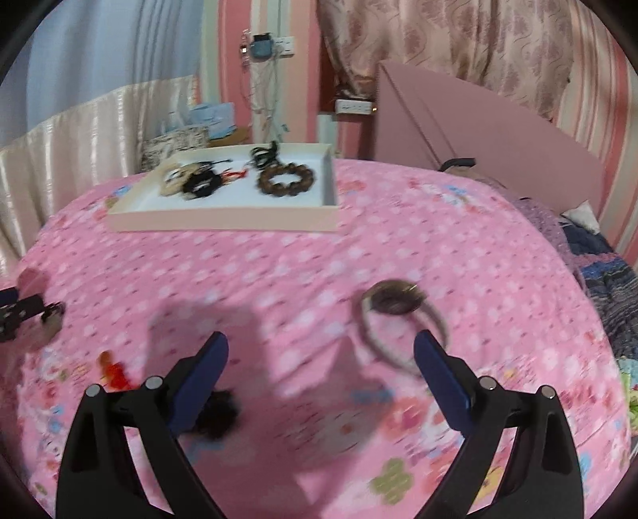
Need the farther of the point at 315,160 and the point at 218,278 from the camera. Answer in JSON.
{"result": "point at 315,160"}
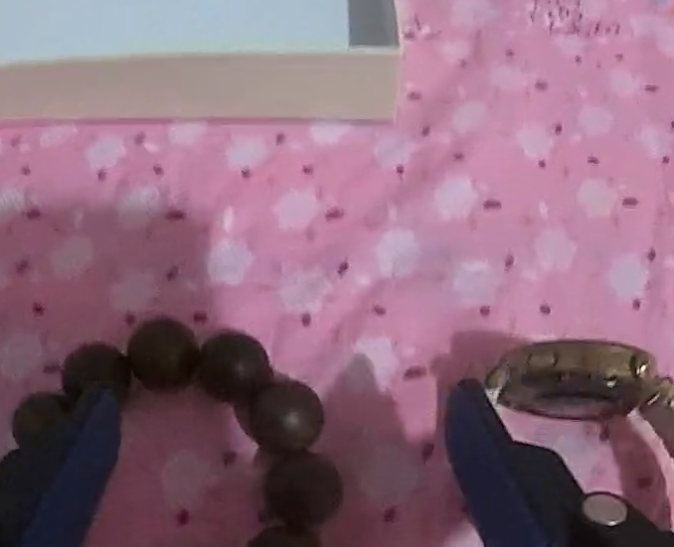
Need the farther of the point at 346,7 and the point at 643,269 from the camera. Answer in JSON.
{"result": "point at 346,7"}
